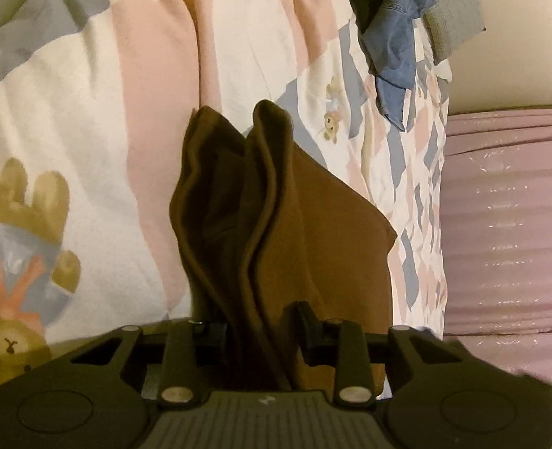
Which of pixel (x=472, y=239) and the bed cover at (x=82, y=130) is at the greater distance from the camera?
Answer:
Probably pixel (x=472, y=239).
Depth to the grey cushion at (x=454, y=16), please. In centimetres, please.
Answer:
I'd estimate 82.1 cm.
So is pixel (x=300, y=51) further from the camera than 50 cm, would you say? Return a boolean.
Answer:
false
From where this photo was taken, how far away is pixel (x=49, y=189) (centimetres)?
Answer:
The depth is 7.7 cm.
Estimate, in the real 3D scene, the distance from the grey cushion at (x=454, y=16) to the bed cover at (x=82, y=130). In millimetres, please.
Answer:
They're about 1308 mm apart.
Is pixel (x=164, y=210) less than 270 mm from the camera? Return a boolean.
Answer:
true
